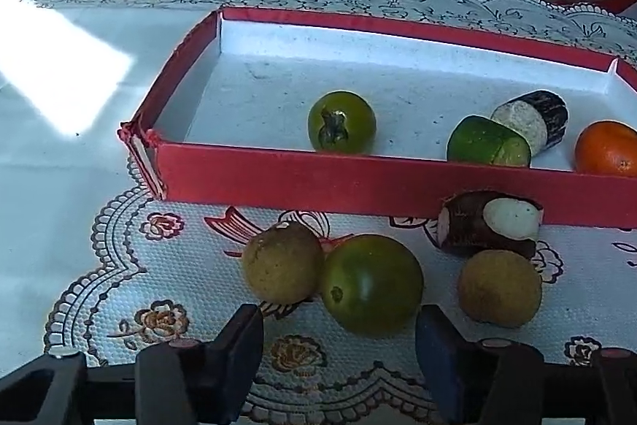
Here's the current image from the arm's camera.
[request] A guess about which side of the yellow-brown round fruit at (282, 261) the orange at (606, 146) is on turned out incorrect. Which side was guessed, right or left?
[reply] Left
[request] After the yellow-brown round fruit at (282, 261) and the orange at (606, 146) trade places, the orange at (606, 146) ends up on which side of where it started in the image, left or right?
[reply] Left
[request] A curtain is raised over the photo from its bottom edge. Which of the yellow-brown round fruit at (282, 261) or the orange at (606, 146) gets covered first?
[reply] The yellow-brown round fruit
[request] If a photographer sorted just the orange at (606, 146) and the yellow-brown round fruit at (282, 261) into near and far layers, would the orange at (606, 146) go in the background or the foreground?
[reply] The background
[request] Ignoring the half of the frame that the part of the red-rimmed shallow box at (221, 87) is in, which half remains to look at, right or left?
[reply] Right
